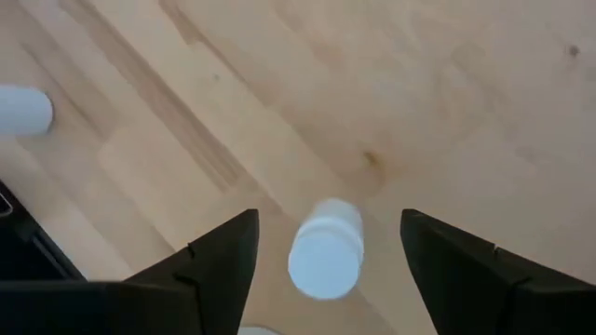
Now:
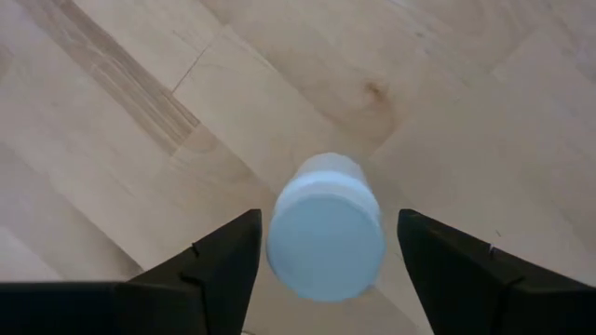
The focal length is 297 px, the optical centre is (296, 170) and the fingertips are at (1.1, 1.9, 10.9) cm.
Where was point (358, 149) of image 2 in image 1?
[358, 197]
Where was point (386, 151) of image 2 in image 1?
[377, 199]
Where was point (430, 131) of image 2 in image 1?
[411, 188]
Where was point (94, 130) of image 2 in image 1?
[170, 171]
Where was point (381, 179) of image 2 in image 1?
[373, 219]
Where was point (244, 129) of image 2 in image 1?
[277, 178]
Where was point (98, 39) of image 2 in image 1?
[180, 109]
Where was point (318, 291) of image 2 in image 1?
[320, 291]
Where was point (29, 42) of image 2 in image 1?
[135, 109]
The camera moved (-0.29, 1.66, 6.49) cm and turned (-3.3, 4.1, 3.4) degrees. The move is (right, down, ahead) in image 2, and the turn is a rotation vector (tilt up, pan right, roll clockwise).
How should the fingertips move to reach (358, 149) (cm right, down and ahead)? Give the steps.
Same point in image 1: (358, 197)
Lens distortion: small
With the camera's turn undone = (358, 197) rotated by (3.3, -4.1, -3.4) degrees = (337, 177)
Shift in y = 177 − 149 = 28 px
Pixels from centre = 177 − 170 = 7 px
Depth = (focal length × move down − pixels from centre × move ahead) ÷ shift = (297 × 1.66 − 7 × 6.49) ÷ 28 = (493.02 − 45.43) ÷ 28 = 447.59 ÷ 28 = 16.0 cm
Right of the camera = (x − centre x) × depth ÷ focal length = (358 − 296) × 16.0 ÷ 297 = 3.3 cm
Down from the camera = (y − centre y) × depth ÷ focal length = (149 − 170) × 16.0 ÷ 297 = -1.1 cm
Offset = (right, down, depth) − fingertips = (3.3, -1.1, 16.0) − (1.1, 1.9, 10.9) = (2.2, -3.0, 5.1) cm
Between the fingers? no
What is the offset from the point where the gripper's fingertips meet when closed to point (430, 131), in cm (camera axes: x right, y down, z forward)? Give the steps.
Same point in image 1: (411, 188)
Lens distortion: small
With the camera's turn undone = (411, 188) rotated by (3.3, -4.1, -3.4) degrees = (387, 165)
Shift in x = 387 − 430 = -43 px
Pixels from centre = 387 − 296 = 91 px
Depth = (focal length × move right − pixels from centre × move ahead) ÷ shift = (297 × (-0.29) − 91 × 6.49) ÷ (-43) = (-86.13 − 590.59) ÷ (-43) = -676.72 ÷ (-43) = 15.7 cm
Right of the camera = (x − centre x) × depth ÷ focal length = (430 − 296) × 15.7 ÷ 297 = 7.1 cm
Down from the camera = (y − centre y) × depth ÷ focal length = (131 − 170) × 15.7 ÷ 297 = -2.1 cm
Offset = (right, down, depth) − fingertips = (7.1, -2.1, 15.7) − (1.1, 1.9, 10.9) = (6.0, -4.0, 4.8) cm
Between the fingers? no
